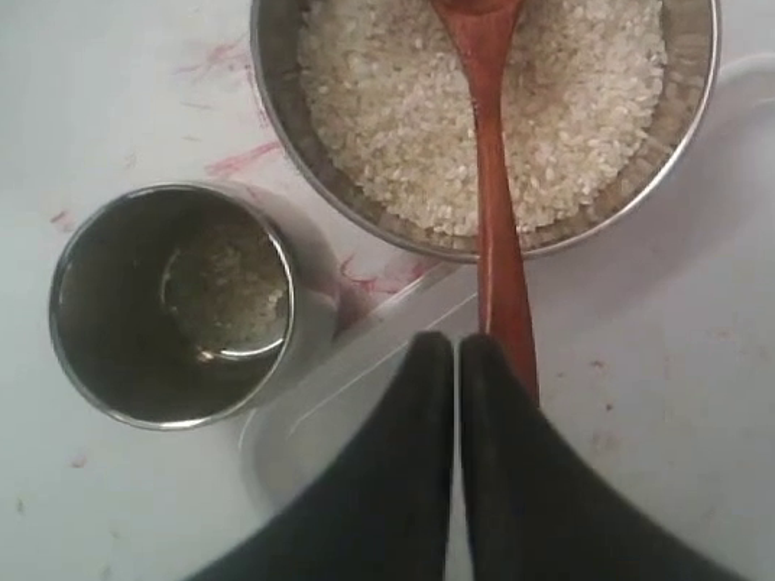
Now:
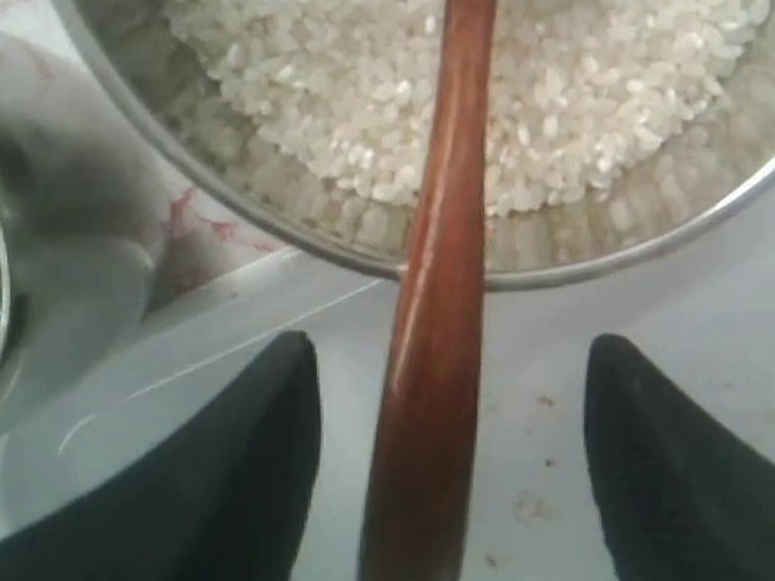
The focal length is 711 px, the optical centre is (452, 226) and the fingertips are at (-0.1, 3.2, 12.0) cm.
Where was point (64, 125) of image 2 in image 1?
[283, 226]
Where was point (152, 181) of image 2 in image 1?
[329, 255]
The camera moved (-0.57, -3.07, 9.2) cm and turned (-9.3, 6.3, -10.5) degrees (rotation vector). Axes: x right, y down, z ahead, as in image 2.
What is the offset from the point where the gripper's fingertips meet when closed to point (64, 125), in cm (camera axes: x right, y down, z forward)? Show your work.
In image 1: (283, 226)
Lens distortion: small
Without the rotation = (283, 226) rotated by (9.3, -6.3, 10.5) degrees = (208, 68)
Shift in x = 208 - 64 = 144 px
Pixels from centre = 208 - 452 = -244 px
Depth = (focal length × move right - pixels from centre × move ahead) / shift = (711 × (-0.57) - (-244) × 9.2) / 144 = (-405.27 - (-2244.8)) / 144 = 1839.53 / 144 = 12.8 cm
Right of the camera = (x - centre x) × depth / focal length = (64 - 452) × 12.8 / 711 = -7.0 cm
Down from the camera = (y - centre y) × depth / focal length = (125 - 226) × 12.8 / 711 = -1.8 cm
From the fingertips = (right, down, depth) - fingertips = (-7.0, -1.8, 12.8) - (-0.1, 3.2, 12.0) = (-6.9, -5.0, 0.8) cm
Between the fingers? no
